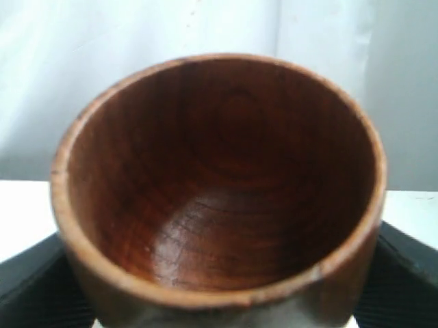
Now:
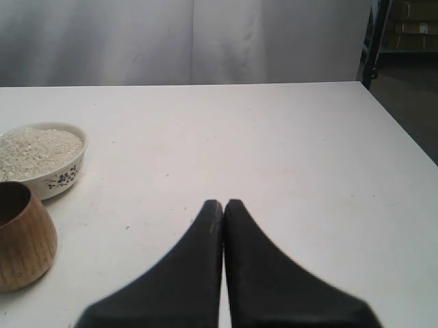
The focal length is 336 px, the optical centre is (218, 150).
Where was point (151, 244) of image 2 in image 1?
out of view
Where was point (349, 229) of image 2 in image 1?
out of view
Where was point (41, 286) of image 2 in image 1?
out of view
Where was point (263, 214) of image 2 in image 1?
out of view
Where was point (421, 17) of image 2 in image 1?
out of view
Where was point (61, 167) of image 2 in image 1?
out of view
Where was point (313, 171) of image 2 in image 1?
out of view
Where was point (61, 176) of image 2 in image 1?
out of view
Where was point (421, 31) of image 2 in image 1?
out of view
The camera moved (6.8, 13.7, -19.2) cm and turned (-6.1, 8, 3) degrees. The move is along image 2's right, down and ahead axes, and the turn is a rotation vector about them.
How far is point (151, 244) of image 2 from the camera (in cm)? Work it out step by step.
In image 1: out of view, so can't triangulate
Depth by eye ~ 34.0 cm
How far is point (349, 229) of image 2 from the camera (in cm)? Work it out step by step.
In image 1: out of view, so can't triangulate
Depth by eye ~ 35.6 cm
